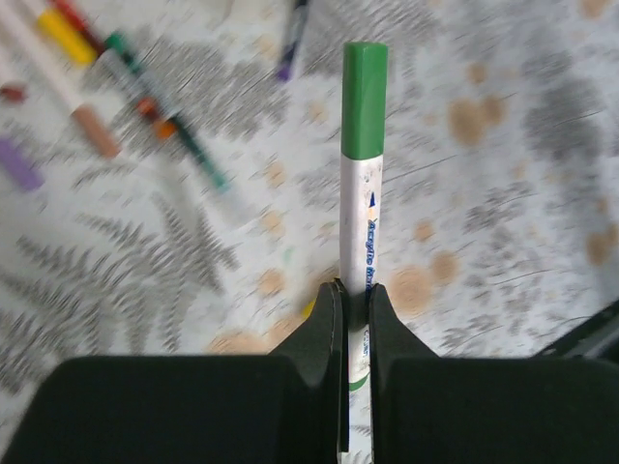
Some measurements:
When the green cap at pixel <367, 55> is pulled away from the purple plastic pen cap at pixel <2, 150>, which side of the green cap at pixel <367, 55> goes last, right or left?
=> left
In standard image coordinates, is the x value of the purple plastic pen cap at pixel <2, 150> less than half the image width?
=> yes
